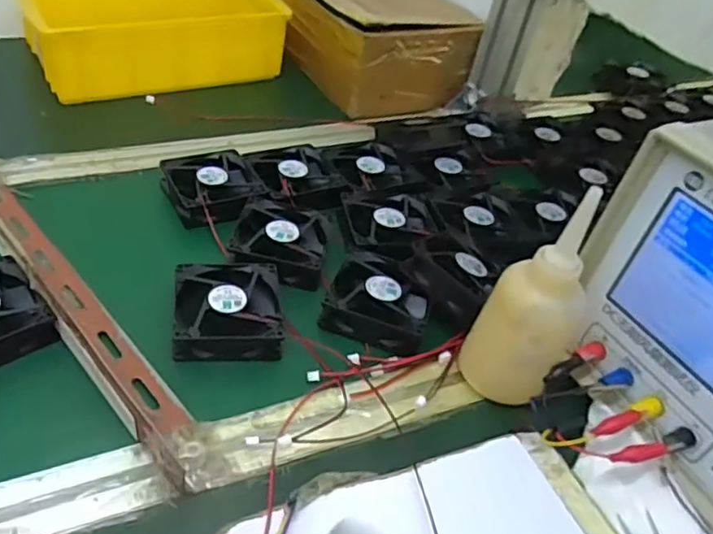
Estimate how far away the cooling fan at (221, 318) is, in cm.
47.1
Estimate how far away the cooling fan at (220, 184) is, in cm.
58.8
